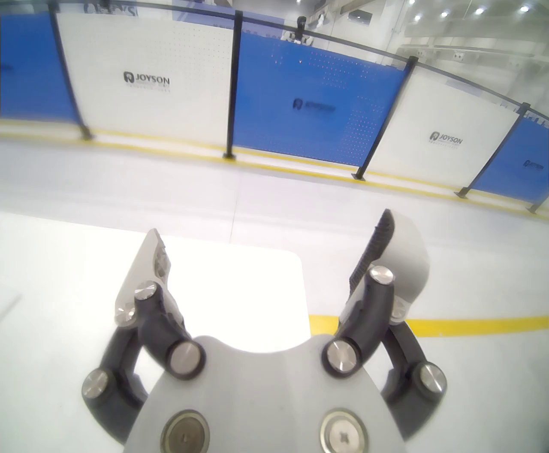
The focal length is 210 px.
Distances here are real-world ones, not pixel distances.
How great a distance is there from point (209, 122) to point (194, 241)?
1793 millimetres

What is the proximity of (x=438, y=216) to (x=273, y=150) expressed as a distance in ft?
5.750

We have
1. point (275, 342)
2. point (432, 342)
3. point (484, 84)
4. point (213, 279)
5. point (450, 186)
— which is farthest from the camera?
point (450, 186)

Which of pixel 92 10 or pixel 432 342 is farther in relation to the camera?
pixel 92 10

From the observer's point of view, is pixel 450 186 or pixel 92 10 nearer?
pixel 92 10

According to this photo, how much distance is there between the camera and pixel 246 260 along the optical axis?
0.461 metres

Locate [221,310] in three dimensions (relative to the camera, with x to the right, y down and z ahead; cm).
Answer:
(-9.3, 16.9, 37.2)

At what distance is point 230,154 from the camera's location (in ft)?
6.874

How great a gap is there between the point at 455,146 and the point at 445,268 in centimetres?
150.5

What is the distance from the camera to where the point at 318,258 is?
1.330m

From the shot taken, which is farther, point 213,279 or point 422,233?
point 422,233

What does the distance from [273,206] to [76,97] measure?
2075 millimetres

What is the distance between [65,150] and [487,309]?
3.516 metres

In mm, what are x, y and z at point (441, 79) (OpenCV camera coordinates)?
(1507, -1238, 1739)

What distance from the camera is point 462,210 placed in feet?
6.926

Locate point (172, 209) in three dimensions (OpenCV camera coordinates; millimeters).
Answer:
(-703, -57, 1429)

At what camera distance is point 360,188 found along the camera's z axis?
81.30 inches

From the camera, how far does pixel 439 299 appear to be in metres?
1.255

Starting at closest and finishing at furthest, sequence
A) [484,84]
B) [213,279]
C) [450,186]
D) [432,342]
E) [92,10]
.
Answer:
[213,279]
[432,342]
[92,10]
[484,84]
[450,186]

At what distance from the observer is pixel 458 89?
1782 mm

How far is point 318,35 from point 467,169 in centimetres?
225.6

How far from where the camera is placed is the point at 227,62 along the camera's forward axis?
1.637 meters

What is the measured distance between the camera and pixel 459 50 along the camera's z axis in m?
1.772
